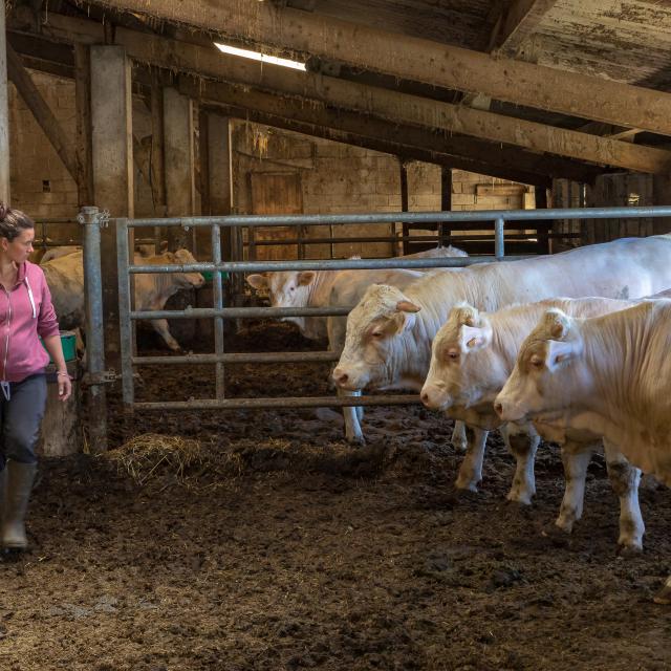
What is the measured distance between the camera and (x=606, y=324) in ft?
14.0

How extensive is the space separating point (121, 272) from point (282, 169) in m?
18.0

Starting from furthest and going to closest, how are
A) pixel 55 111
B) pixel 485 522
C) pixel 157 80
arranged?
pixel 55 111 > pixel 157 80 > pixel 485 522

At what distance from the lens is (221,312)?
6312 millimetres

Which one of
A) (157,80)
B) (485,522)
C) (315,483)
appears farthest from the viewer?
(157,80)

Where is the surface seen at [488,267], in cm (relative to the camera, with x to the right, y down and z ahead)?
(94, -42, 607)

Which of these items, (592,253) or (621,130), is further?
(621,130)

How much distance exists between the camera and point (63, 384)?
4.79m

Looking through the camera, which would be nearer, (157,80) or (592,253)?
(592,253)

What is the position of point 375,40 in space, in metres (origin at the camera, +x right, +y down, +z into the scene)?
(0.27, -2.00, 6.69)

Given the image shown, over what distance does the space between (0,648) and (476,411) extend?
271 centimetres

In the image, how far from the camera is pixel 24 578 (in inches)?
174

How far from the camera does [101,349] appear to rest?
21.1ft

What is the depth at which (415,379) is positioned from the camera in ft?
19.7

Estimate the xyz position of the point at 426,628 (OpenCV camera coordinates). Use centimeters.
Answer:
(33, 108, 362)

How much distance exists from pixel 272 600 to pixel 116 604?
2.10ft

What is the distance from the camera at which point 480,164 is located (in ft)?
54.3

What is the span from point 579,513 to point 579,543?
30 cm

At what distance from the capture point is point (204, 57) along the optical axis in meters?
10.3

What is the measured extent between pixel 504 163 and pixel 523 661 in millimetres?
10995

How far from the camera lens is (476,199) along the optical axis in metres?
24.0

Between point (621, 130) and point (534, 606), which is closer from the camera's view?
point (534, 606)

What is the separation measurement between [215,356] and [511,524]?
2.34m
